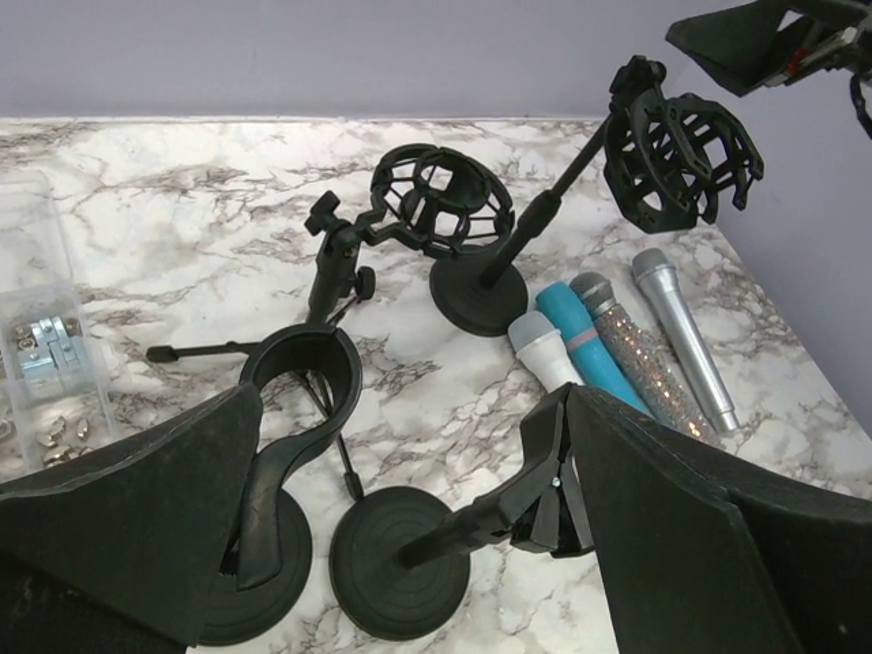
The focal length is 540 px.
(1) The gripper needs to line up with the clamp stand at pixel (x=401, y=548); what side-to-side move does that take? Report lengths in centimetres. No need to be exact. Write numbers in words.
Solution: left: two centimetres
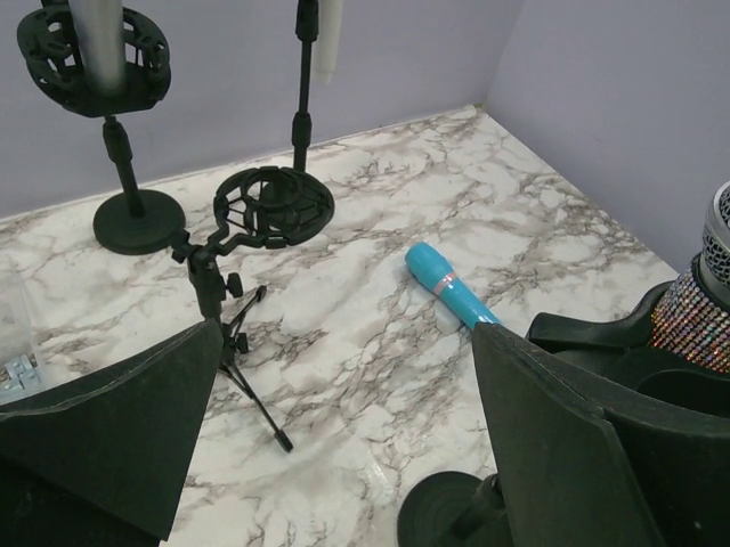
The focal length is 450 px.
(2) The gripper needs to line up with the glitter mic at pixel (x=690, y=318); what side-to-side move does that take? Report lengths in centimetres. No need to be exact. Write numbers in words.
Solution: right: thirteen centimetres
